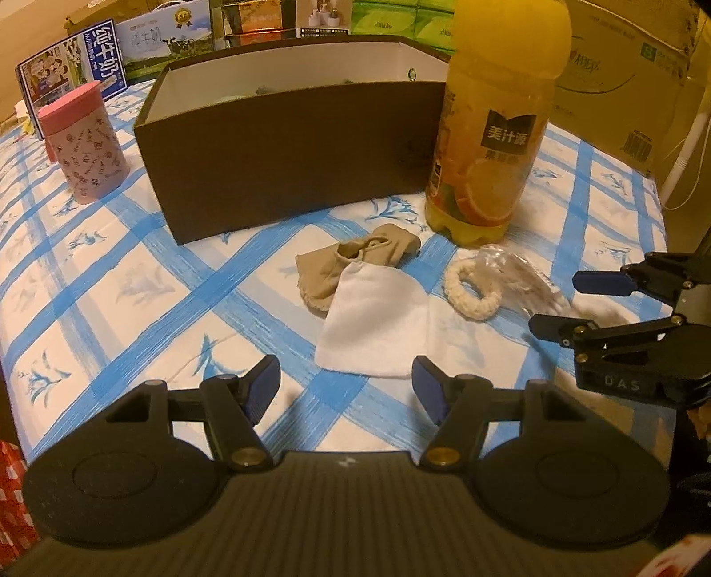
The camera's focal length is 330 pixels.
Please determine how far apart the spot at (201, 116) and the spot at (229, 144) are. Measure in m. 0.031 metres
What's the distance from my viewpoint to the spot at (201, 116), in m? 0.191 metres
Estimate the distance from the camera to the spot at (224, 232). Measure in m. 0.275 metres
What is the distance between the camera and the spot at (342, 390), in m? 0.196 metres
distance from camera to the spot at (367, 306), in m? 0.211 metres
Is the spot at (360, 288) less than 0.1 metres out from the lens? nope
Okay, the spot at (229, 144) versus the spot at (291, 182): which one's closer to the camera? the spot at (229, 144)
